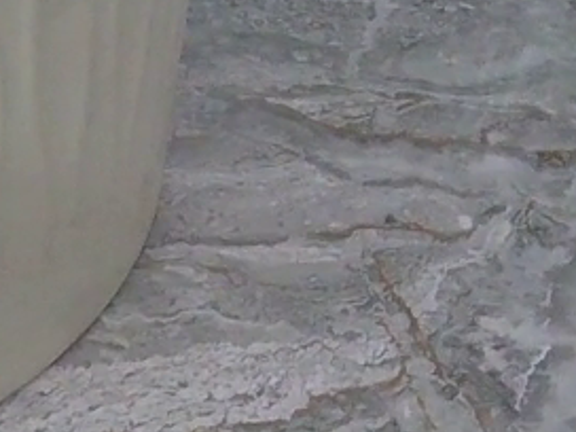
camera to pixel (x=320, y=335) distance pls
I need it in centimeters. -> 20.7
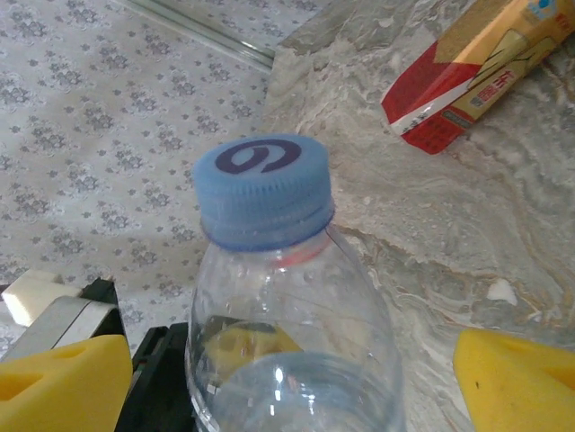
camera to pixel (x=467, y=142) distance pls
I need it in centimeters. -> 31.2
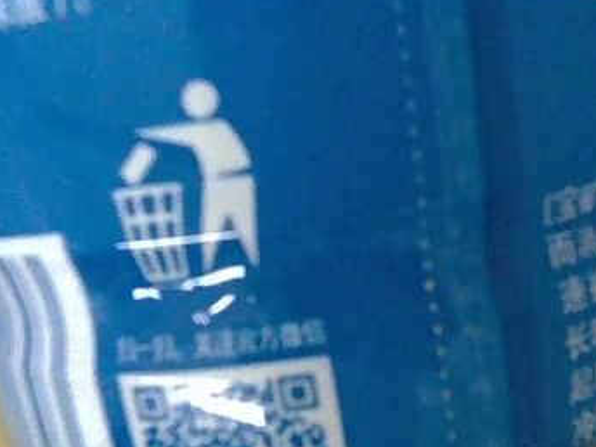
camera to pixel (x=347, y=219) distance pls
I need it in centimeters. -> 5.4
